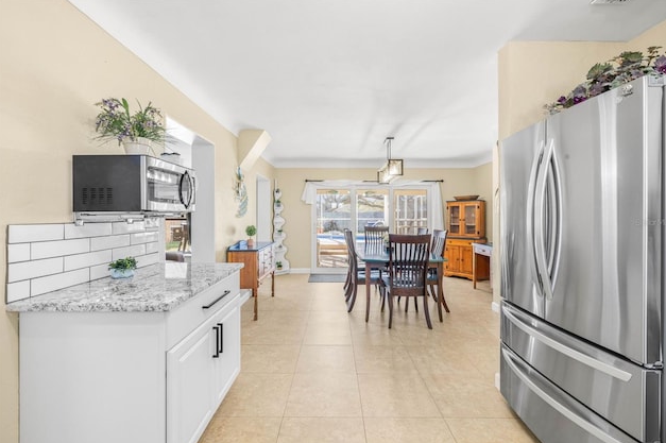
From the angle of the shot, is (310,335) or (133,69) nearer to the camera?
(133,69)

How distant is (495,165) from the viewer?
3.93 metres

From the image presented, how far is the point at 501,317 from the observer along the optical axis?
2045mm

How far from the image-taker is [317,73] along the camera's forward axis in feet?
8.63

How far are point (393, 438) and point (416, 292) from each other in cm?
187

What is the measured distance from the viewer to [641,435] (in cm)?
114

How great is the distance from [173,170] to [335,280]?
4517 mm

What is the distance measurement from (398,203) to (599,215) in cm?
580

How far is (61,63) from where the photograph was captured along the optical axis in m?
1.59

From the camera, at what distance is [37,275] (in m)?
1.44

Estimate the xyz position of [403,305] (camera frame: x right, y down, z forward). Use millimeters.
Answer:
(985, 1180, 4462)

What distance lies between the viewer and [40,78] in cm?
147

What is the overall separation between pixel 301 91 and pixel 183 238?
4.66 metres

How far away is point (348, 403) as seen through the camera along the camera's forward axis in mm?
2129

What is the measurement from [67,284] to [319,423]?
62.3 inches

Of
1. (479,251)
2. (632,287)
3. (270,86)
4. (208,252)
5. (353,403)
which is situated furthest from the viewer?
(479,251)

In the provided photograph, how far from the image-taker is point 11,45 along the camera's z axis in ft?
4.41

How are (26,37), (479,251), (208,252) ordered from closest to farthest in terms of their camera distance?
(26,37)
(208,252)
(479,251)

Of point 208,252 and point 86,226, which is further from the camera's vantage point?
point 208,252

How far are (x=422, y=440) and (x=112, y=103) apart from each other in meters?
2.55

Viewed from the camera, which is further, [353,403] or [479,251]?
[479,251]

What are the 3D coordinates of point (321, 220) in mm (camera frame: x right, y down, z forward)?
(-261, -26, 7008)

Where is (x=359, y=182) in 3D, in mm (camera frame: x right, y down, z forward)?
(575, -858, 6907)
